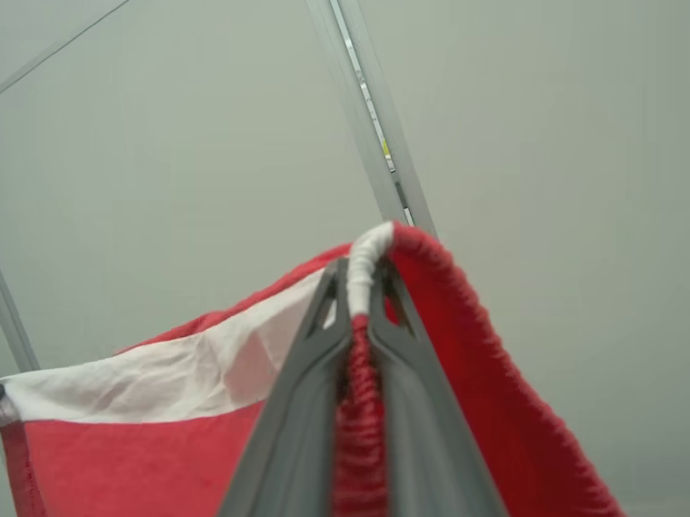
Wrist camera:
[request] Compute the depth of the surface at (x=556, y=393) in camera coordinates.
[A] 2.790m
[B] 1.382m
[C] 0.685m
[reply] C
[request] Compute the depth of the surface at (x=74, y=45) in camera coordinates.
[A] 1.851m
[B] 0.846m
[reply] B
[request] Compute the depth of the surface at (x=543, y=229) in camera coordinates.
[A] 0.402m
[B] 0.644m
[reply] B
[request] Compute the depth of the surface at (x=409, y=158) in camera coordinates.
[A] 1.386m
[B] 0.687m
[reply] B
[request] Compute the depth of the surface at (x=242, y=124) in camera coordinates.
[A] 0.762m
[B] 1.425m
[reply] A
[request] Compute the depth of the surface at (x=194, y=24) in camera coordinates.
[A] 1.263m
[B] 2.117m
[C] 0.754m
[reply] C
